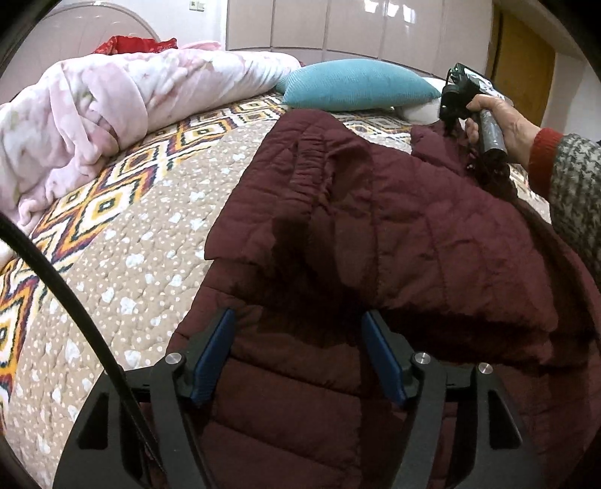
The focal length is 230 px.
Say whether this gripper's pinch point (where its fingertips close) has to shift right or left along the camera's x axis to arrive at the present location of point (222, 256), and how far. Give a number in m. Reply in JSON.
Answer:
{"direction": "left", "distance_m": 0.043}

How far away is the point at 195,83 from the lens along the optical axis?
0.381m

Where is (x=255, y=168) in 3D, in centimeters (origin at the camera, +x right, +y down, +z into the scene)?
(-3.2, -6.2, 16.3)

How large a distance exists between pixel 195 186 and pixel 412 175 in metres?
0.218

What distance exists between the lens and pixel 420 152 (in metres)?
0.277

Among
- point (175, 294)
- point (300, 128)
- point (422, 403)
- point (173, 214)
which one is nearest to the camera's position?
point (422, 403)

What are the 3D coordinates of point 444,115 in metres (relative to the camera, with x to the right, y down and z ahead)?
(0.250, -0.233, 0.287)

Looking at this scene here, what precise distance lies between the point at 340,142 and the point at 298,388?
0.496 ft

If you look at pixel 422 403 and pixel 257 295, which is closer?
pixel 422 403

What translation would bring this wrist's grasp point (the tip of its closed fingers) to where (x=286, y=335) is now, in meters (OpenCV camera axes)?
(-0.006, 0.006, -0.024)

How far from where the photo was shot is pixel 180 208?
0.202 meters

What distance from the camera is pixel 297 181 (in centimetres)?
12.6

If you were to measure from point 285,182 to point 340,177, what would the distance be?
3.5cm

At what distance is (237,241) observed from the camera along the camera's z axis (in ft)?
0.419

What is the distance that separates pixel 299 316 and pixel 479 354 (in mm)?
112

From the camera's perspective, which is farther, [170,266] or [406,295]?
[170,266]

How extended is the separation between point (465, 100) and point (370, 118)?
352mm

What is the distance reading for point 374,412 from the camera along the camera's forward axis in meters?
0.083

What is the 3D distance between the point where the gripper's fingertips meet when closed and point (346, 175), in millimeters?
88

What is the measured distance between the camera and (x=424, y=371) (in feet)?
0.205

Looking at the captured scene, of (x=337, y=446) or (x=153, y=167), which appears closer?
(x=337, y=446)

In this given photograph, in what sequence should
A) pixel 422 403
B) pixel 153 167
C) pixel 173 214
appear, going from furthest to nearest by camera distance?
1. pixel 153 167
2. pixel 173 214
3. pixel 422 403

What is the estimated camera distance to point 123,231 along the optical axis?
0.174 meters

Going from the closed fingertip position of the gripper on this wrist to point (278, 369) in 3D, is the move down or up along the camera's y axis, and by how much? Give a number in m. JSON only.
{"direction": "down", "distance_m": 0.019}

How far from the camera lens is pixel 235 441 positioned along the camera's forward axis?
0.069 m

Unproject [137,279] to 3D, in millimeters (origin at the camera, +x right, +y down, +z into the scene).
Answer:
(-120, 21, 141)

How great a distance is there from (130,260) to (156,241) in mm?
29
